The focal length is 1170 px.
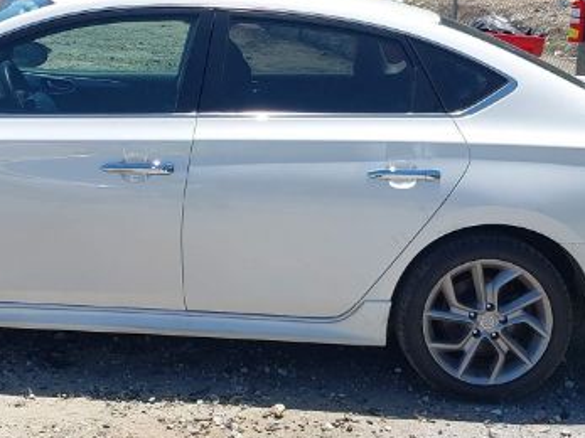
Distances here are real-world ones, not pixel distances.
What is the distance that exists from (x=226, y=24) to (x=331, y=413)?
1609mm

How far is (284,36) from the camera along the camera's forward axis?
475cm

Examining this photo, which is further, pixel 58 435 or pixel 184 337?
pixel 184 337

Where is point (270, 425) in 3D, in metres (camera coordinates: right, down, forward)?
(-0.09, 0.78, 4.56)

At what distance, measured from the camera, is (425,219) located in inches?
181

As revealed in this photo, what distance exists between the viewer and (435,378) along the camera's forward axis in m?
4.79

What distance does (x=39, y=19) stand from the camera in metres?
4.70

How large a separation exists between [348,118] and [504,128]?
0.62 meters

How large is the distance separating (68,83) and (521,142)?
1948 millimetres

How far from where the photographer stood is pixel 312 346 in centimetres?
539

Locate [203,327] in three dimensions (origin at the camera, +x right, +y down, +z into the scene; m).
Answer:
(-0.36, 0.43, 4.71)

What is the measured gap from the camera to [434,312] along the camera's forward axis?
474 centimetres

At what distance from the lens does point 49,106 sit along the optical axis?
15.5 ft

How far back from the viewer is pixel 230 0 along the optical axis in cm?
479

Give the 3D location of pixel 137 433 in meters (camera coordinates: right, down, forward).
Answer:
(-0.58, 0.79, 4.40)

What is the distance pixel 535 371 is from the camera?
15.8ft

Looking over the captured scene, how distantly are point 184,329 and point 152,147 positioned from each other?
740 millimetres

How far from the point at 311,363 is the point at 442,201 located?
1.03 metres

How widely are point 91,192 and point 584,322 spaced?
2.06 meters
